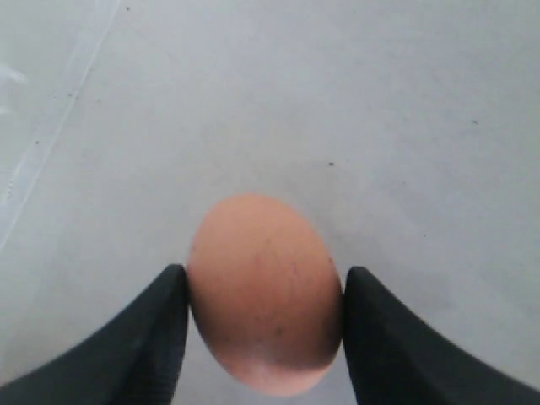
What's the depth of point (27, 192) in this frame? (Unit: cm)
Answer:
Roughly 16.6 cm
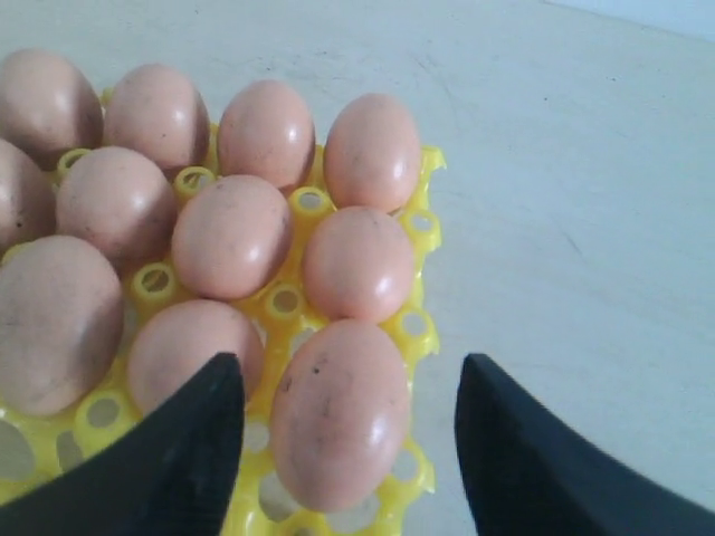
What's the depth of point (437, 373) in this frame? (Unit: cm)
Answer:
Roughly 24.2 cm
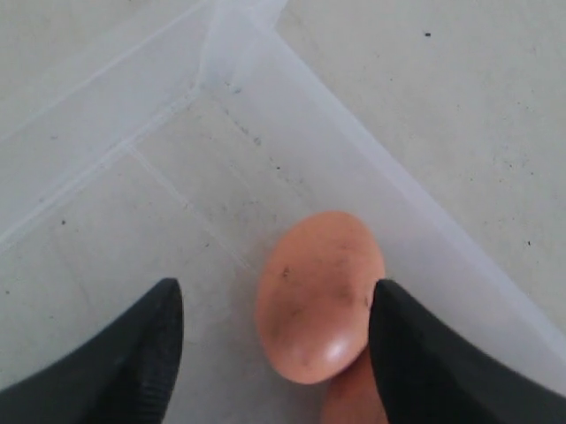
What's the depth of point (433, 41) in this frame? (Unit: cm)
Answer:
Roughly 23.6 cm
